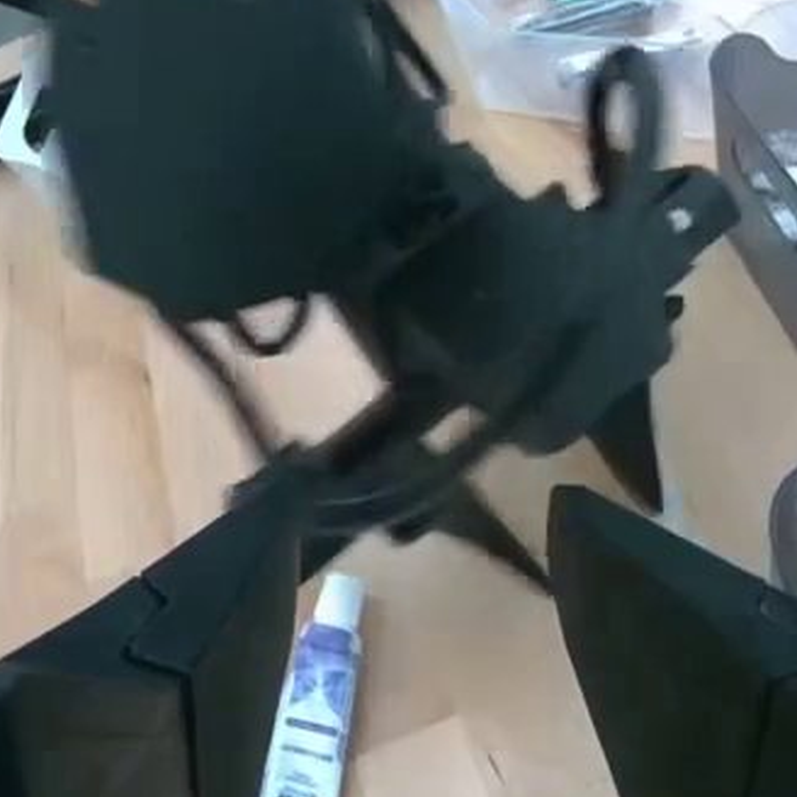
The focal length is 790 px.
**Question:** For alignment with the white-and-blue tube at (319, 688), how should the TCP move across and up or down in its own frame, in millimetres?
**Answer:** Left by 27 millimeters, down by 145 millimeters.

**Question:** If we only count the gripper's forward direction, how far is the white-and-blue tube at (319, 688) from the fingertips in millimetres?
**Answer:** 127 millimeters.

